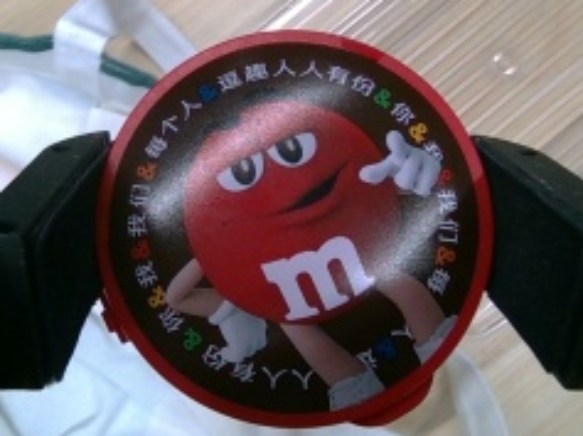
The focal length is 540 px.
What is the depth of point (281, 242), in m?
0.08
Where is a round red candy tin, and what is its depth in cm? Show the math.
Position in the image: (293, 213)
Edge pixels: (295, 30), (295, 424)
Span in the image = 424 - 30 = 394 px
Real span ≈ 5.8 cm
Depth = focal length × real span / span in the image = 540 × 5.8 / 394 = 7.9 cm
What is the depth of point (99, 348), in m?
0.29
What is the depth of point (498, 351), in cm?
27.9
